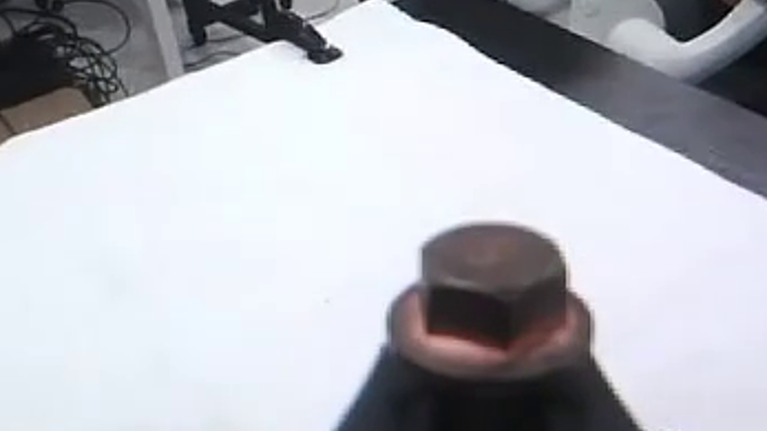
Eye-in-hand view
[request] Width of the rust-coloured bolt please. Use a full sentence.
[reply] From the image, the width of the rust-coloured bolt is estimated at 1.5 centimeters.
